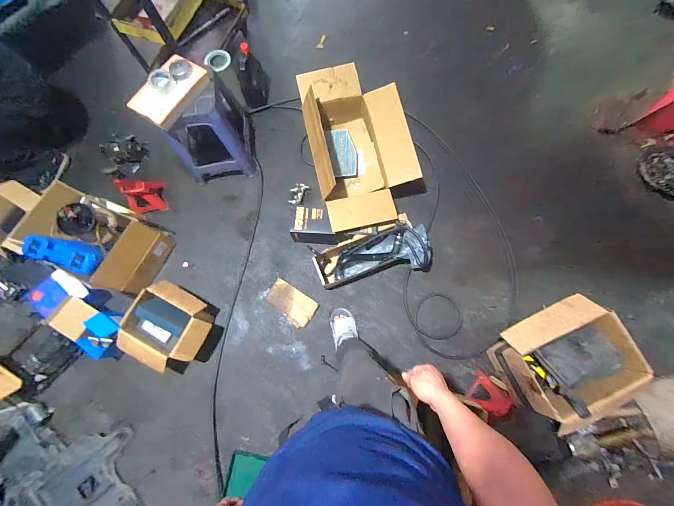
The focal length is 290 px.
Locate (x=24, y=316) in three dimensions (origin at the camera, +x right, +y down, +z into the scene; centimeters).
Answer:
(-165.8, 33.6, 154.4)

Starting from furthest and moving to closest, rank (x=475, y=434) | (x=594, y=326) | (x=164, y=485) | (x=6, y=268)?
(x=6, y=268)
(x=164, y=485)
(x=594, y=326)
(x=475, y=434)

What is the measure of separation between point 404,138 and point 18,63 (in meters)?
2.321

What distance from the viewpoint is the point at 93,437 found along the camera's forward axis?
1.358 metres

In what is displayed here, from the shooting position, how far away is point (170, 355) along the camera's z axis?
1.283m

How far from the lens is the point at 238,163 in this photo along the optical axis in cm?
168.2

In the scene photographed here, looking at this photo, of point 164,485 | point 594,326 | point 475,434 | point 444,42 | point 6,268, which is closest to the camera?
point 475,434

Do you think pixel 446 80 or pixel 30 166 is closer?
pixel 30 166

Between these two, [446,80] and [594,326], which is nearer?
[594,326]

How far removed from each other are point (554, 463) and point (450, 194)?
4.552 feet

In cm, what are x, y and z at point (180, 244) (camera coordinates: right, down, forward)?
(-87.7, -4.8, 163.4)

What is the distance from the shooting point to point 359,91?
5.230ft

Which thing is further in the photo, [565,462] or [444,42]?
[444,42]

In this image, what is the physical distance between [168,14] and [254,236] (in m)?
1.201

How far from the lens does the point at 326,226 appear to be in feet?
4.771

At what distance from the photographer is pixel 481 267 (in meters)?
1.546

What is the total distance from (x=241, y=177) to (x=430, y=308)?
51.55 inches

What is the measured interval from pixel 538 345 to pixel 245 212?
1576 mm

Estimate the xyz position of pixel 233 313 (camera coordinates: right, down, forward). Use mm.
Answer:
(-540, 314, 1520)

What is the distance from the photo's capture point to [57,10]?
1.793 m

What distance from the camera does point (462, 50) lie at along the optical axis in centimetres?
205.6

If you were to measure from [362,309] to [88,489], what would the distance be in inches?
58.92

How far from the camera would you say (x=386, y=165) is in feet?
5.039
